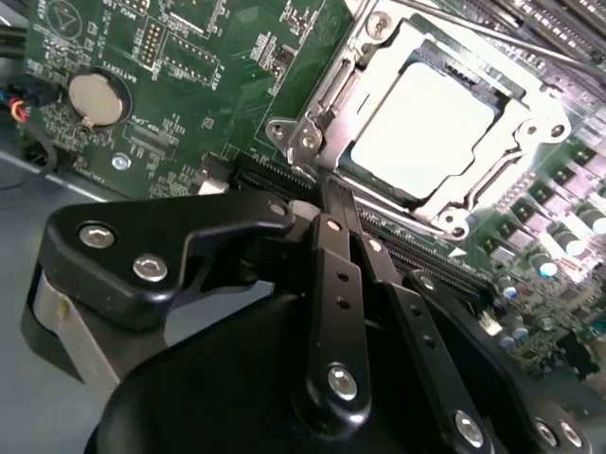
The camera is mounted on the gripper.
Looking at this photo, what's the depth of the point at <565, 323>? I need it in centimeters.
20.2 cm
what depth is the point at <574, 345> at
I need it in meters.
0.200 m
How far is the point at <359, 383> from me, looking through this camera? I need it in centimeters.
6.5 cm
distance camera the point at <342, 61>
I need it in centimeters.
13.0 cm
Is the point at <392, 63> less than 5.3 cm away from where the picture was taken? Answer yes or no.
no
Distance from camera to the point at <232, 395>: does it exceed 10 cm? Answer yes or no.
no
